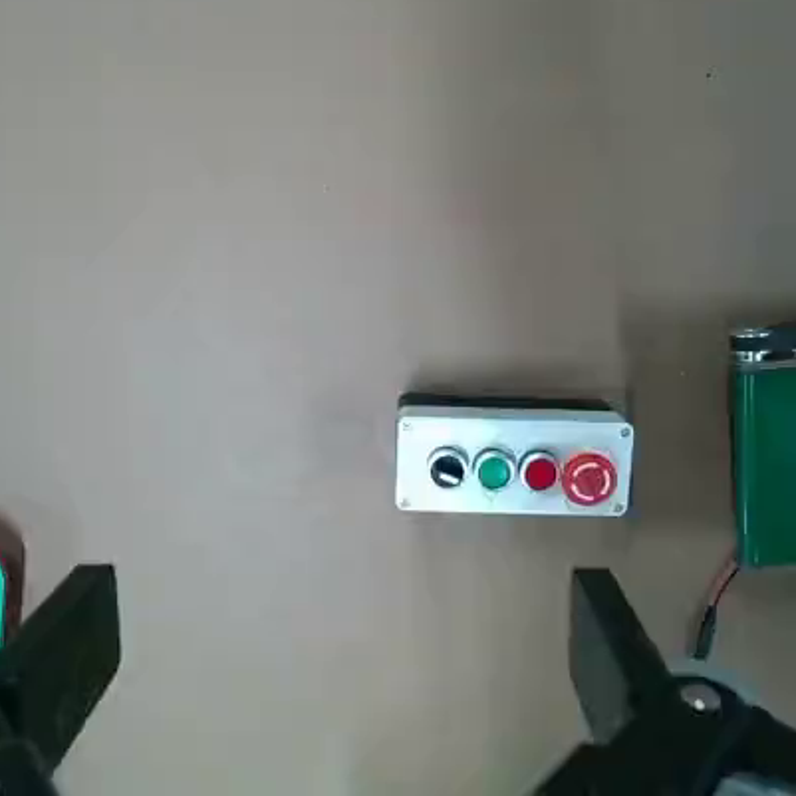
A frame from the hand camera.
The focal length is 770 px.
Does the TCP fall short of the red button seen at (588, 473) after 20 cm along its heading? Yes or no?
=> Yes.
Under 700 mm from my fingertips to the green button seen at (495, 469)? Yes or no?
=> Yes.
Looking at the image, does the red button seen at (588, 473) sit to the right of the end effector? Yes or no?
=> Yes.
